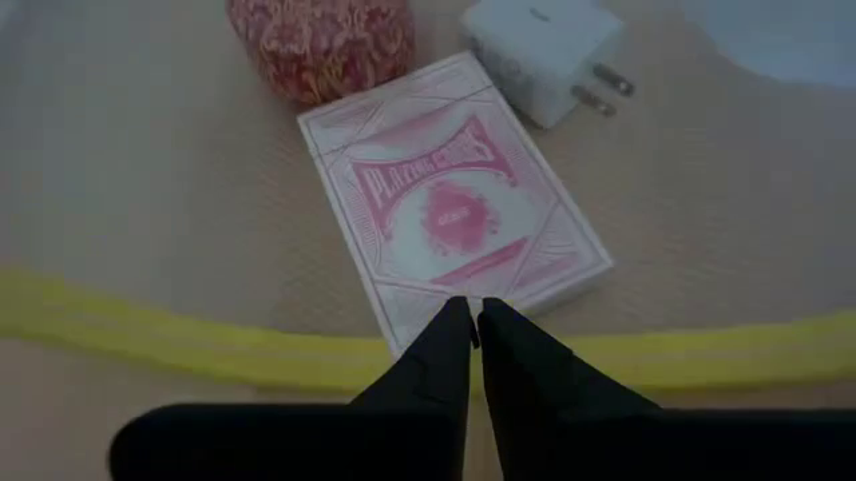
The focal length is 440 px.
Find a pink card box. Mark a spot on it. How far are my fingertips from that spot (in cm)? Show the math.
Where the fingertips would meet: at (471, 316), depth ≈ 10.9 cm
Pink card box: at (462, 221), depth ≈ 14.4 cm
Forward = object depth - fingertip depth = 14.4 - 10.9 = 3.5 cm
Right of the fingertips ≈ 0.0 cm
Down from the fingertips ≈ -2.6 cm
Distance = √(forward² + right² + down²) = √(3.5² + 0.0² + (-2.6)²) = 4.4 cm
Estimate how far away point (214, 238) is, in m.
0.155
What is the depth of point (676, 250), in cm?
14.2
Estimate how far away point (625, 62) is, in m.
0.174
